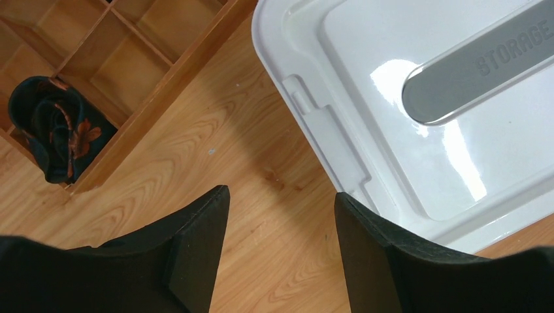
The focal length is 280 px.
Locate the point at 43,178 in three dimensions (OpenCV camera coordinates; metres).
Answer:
(-0.289, 0.023, 0.337)

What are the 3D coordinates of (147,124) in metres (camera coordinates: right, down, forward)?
(-0.151, -0.040, 0.315)

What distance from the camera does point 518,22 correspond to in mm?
165

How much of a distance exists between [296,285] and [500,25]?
0.319 meters

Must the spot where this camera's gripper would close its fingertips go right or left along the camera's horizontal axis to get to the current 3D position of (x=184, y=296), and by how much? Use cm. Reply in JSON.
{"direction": "left", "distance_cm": 2.9}

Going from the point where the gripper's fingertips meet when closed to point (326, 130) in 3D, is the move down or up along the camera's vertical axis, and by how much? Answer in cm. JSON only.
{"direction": "up", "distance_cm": 3.7}

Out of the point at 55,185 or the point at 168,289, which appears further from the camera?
the point at 55,185

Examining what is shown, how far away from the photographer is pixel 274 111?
0.327 m

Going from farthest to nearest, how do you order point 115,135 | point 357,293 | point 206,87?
point 206,87
point 115,135
point 357,293

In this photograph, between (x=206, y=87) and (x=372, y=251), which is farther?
(x=206, y=87)

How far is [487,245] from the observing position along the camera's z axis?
0.180m

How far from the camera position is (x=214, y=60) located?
1.056ft

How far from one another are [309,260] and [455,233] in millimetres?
198

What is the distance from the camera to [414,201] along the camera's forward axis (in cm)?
17.7

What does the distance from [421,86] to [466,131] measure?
0.040 m

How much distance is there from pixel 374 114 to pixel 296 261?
0.766 ft

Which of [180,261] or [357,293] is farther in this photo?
[357,293]

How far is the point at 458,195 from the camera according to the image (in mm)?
176

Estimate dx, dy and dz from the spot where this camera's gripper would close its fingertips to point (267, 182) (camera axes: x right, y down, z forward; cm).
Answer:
(-1.6, 0.9, 18.6)

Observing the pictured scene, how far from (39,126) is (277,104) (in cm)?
24.1

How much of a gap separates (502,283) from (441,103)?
155 millimetres

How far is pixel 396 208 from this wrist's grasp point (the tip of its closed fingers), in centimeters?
7.9

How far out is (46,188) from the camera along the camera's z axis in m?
0.339

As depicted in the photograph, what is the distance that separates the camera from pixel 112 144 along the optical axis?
0.283 meters

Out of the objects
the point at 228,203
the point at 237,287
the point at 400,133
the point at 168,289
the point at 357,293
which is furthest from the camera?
the point at 237,287

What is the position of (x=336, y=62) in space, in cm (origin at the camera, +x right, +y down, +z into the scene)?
(3.3, -5.8, 17.0)

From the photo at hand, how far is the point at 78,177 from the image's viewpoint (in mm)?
287
